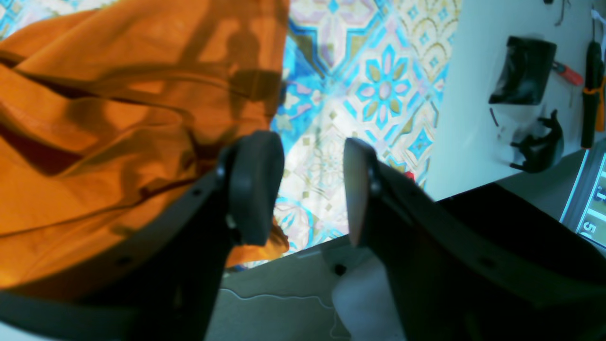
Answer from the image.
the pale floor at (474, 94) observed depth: 0.31 m
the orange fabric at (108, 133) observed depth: 0.16 m
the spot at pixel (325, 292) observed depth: 1.51 m
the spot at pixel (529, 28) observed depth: 0.32 m
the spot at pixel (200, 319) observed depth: 0.08 m
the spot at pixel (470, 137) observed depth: 0.34 m
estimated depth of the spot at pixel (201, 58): 0.17 m
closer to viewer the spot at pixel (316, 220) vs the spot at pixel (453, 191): the spot at pixel (316, 220)
